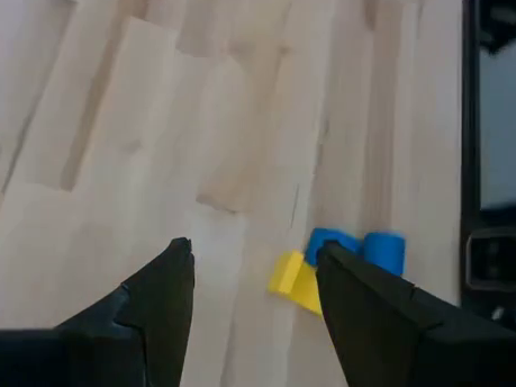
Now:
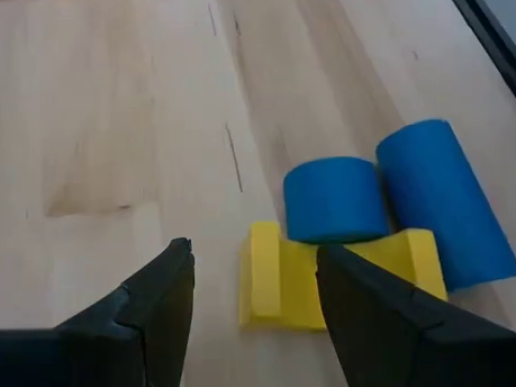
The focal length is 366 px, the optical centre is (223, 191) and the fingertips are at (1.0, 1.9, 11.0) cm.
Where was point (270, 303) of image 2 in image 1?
[286, 287]
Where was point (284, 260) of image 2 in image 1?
[297, 272]
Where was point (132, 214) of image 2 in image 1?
[235, 218]
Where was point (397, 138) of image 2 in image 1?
[376, 239]
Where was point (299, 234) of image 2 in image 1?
[309, 263]
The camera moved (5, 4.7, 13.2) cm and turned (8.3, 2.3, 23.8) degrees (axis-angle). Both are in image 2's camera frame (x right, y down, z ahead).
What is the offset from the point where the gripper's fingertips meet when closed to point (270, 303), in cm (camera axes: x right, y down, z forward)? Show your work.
In image 1: (286, 287)
Lens distortion: small
Corrected for the turn = (286, 287) rotated by (-8.3, -2.3, -23.8) degrees = (319, 311)
Shift in x = 319 − 270 = 49 px
Pixels from centre = 319 − 223 = 96 px
Depth = (focal length × move right − pixels from centre × move ahead) / shift = (366 × 5 − 96 × 13.2) / 49 = (1830 − 1267.2) / 49 = 562.8 / 49 = 11.5 cm
Right of the camera = (x − centre x) × depth / focal length = (270 − 223) × 11.5 / 366 = 1.5 cm
Down from the camera = (y − centre y) × depth / focal length = (303 − 191) × 11.5 / 366 = 3.5 cm
From the fingertips = (right, down, depth) − fingertips = (1.5, 3.5, 11.5) − (1.0, 1.9, 11.0) = (0.5, 1.6, 0.5) cm
Between the fingers? maybe
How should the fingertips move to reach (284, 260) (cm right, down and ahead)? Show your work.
In image 1: (297, 272)
Lens distortion: small
Corrected for the turn = (297, 272) rotated by (-8.3, -2.3, -23.8) degrees = (323, 292)
Shift in x = 323 − 284 = 39 px
Pixels from centre = 323 − 223 = 100 px
Depth = (focal length × move right − pixels from centre × move ahead) / shift = (366 × 5 − 100 × 13.2) / 39 = (1830 − 1320) / 39 = 510 / 39 = 13.1 cm
Right of the camera = (x − centre x) × depth / focal length = (284 − 223) × 13.1 / 366 = 2.2 cm
Down from the camera = (y − centre y) × depth / focal length = (260 − 191) × 13.1 / 366 = 2.5 cm
From the fingertips = (right, down, depth) − fingertips = (2.2, 2.5, 13.1) − (1.0, 1.9, 11.0) = (1.2, 0.6, 2.1) cm
Between the fingers? no
